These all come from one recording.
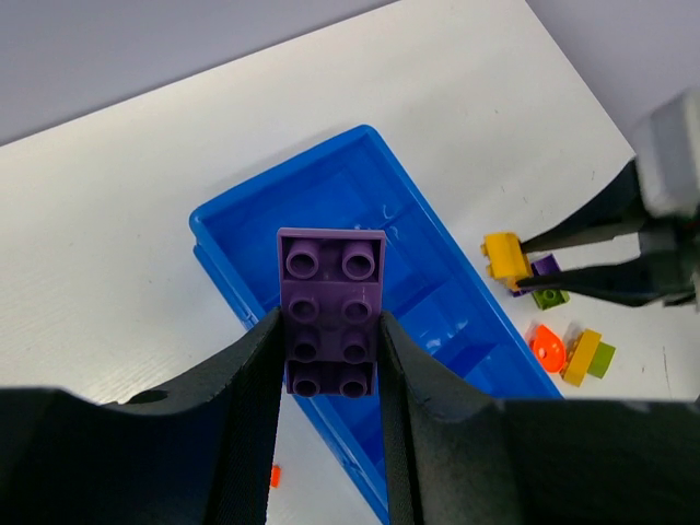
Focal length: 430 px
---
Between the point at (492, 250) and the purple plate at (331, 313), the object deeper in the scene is the point at (492, 250).
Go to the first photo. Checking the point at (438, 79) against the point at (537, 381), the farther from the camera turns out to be the point at (438, 79).
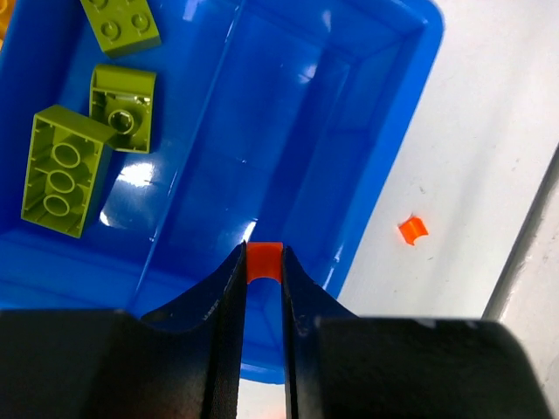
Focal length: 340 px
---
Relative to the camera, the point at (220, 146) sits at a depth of 8.8 inches.
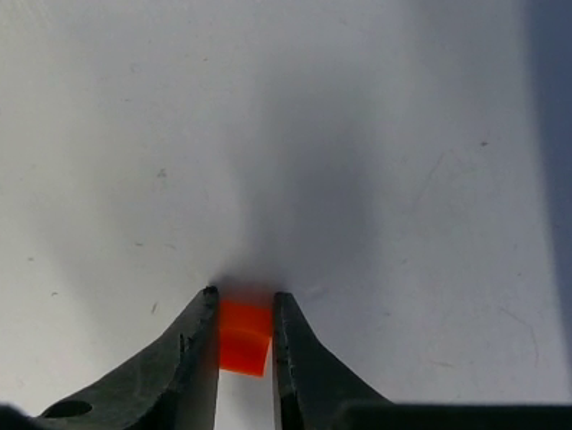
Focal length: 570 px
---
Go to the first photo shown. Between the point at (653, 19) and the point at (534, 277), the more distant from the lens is the point at (653, 19).
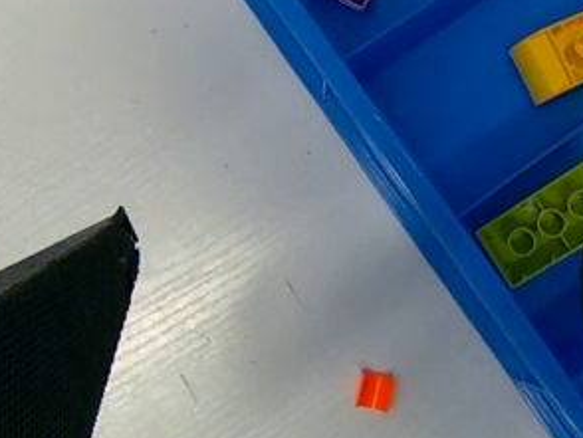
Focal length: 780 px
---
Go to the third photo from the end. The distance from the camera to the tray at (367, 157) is 6.6 inches.
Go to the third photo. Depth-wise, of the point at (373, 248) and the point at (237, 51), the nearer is the point at (237, 51).
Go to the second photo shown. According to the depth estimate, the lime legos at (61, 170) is 6.8 inches from the camera.
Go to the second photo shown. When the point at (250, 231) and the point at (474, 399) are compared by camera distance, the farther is the point at (250, 231).
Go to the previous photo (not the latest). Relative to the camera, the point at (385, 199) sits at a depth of 5.3 inches.
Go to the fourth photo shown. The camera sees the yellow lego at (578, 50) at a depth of 14.1 inches.
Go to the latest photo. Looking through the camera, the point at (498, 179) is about 14.8 inches away.
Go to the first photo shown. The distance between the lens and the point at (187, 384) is 3.2 inches.
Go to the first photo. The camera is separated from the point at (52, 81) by 13.8 inches.
